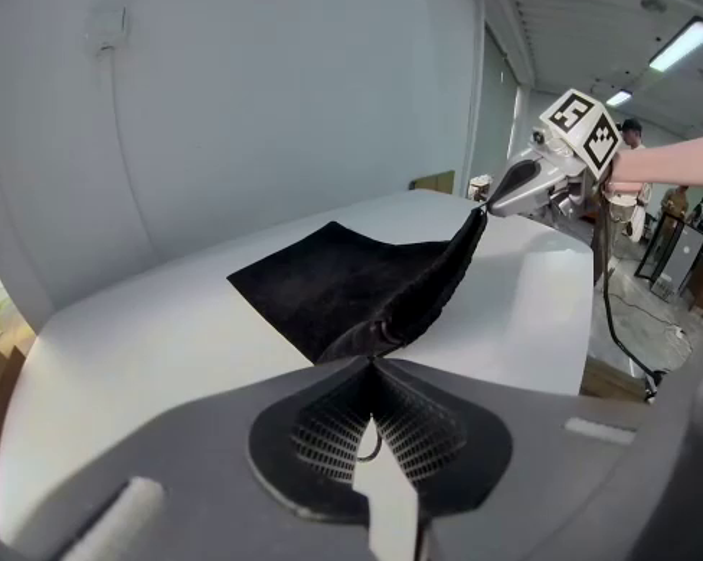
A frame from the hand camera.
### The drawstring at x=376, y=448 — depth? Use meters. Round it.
I'd say 0.16 m.

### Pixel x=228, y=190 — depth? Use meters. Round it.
It's about 0.48 m away.

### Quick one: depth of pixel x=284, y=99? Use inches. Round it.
Its depth is about 18 in.

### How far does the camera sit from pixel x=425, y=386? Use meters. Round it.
Around 0.08 m.

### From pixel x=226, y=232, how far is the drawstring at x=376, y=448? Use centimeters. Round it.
58 cm or so.

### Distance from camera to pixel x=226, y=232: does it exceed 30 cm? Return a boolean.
true

